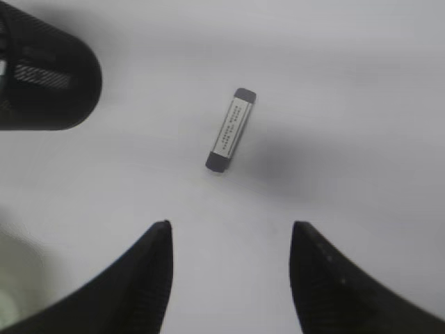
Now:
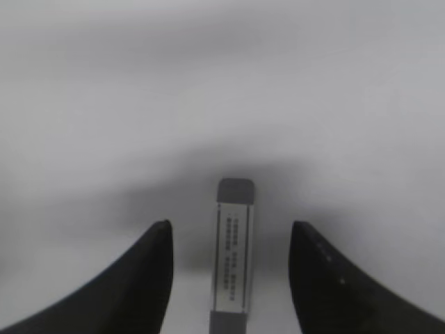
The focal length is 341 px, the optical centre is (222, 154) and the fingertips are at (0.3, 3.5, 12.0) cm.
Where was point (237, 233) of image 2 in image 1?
[238, 115]
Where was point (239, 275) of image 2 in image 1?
[232, 137]
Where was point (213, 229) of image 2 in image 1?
[226, 110]
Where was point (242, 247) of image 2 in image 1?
[238, 123]
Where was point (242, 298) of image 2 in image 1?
[229, 149]
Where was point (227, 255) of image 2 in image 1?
[229, 125]
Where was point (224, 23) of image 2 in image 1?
out of view
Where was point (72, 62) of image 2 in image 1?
out of view
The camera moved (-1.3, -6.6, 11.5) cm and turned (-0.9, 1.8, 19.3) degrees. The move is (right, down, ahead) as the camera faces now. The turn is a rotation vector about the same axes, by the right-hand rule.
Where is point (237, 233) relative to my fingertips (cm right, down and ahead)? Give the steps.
In image 1: (238, 115)
Lens distortion: small
Without the rotation = (238, 115) rotated by (0.9, -1.8, -19.3) degrees = (213, 108)
Shift in y = 108 - 233 = -125 px
Pixels from centre = 108 - 154 = -46 px
Depth = (focal length * move down - pixels from centre * move ahead) / shift = (341 * (-6.6) - (-46) * 11.5) / (-125) = (-2250.6 - (-529)) / (-125) = -1721.6 / (-125) = 13.8 cm
Right of the camera = (x - centre x) * depth / focal length = (237 - 222) * 13.8 / 341 = 0.6 cm
Down from the camera = (y - centre y) * depth / focal length = (233 - 154) * 13.8 / 341 = 3.2 cm
Offset = (right, down, depth) - fingertips = (0.6, 3.2, 13.8) - (0.3, 3.5, 12.0) = (0.3, -0.3, 1.8) cm
Between the fingers? no
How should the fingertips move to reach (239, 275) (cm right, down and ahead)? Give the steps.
In image 1: (232, 137)
Lens distortion: small
Without the rotation = (232, 137) rotated by (0.9, -1.8, -19.3) degrees = (214, 131)
Shift in y = 131 - 275 = -144 px
Pixels from centre = 131 - 154 = -23 px
Depth = (focal length * move down - pixels from centre * move ahead) / shift = (341 * (-6.6) - (-23) * 11.5) / (-144) = (-2250.6 - (-264.5)) / (-144) = -1986.1 / (-144) = 13.8 cm
Right of the camera = (x - centre x) * depth / focal length = (239 - 222) * 13.8 / 341 = 0.7 cm
Down from the camera = (y - centre y) * depth / focal length = (275 - 154) * 13.8 / 341 = 4.9 cm
Offset = (right, down, depth) - fingertips = (0.7, 4.9, 13.8) - (0.3, 3.5, 12.0) = (0.4, 1.4, 1.8) cm
Between the fingers? no
